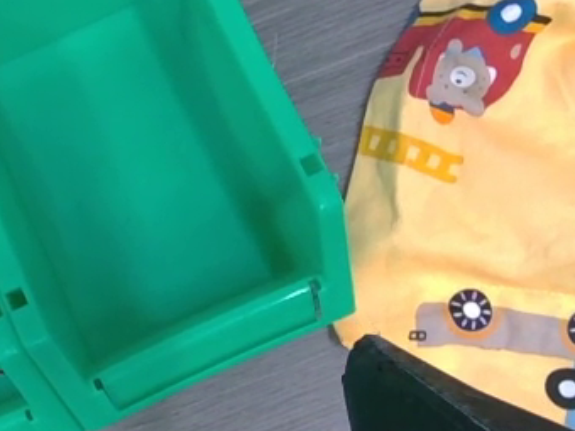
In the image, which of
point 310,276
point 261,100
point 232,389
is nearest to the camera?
point 261,100

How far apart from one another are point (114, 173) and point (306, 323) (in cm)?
11.0

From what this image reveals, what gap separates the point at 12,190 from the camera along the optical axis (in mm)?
304

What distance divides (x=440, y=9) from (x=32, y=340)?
9.03 inches

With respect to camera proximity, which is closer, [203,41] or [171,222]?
[203,41]

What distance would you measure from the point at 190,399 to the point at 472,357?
0.12m

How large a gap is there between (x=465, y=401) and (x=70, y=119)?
0.26m

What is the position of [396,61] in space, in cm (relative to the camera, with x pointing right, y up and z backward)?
(4.6, 6.7, -34.2)

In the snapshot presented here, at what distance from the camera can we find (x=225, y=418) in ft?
1.05

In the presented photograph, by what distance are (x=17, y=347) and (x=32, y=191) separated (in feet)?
0.34

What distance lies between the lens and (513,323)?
335mm

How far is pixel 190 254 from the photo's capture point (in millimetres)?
326

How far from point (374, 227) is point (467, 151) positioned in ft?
0.16

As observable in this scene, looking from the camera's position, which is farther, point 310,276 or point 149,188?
point 149,188

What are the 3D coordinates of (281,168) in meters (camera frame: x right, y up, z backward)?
(-0.003, 0.017, -0.277)

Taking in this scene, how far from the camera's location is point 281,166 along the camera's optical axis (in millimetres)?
278

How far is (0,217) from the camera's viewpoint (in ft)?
0.80

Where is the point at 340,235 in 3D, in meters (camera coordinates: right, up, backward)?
(0.018, -0.008, -0.271)

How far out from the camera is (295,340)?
0.33 meters

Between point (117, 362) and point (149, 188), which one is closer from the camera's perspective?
point (117, 362)

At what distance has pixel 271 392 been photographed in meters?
0.33

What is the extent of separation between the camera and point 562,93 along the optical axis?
1.103ft

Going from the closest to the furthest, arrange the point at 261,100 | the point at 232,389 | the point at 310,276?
the point at 261,100
the point at 310,276
the point at 232,389
